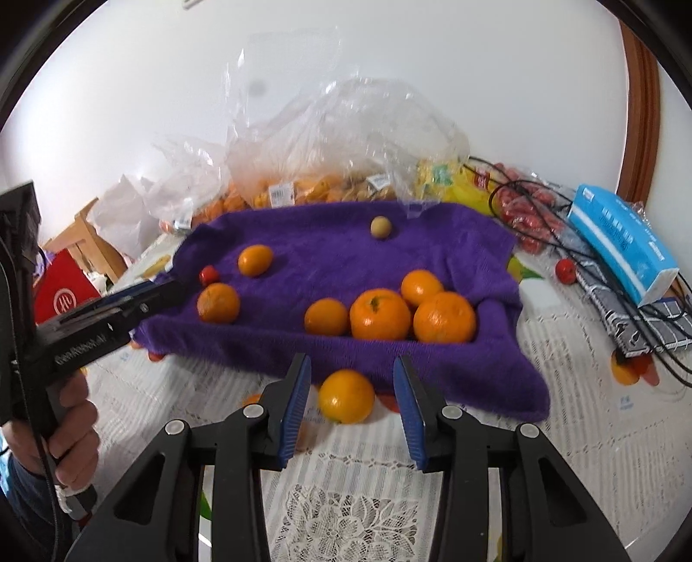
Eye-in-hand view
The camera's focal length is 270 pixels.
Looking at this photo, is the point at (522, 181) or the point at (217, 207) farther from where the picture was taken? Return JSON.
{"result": "point at (217, 207)"}

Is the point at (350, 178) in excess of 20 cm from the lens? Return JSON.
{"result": true}

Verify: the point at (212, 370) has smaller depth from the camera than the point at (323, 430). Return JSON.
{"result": false}

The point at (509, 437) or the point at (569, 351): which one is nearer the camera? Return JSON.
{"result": "point at (509, 437)"}

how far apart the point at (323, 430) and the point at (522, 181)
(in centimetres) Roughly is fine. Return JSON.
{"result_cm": 39}

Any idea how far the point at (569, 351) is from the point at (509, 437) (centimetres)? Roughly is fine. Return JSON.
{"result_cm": 16}

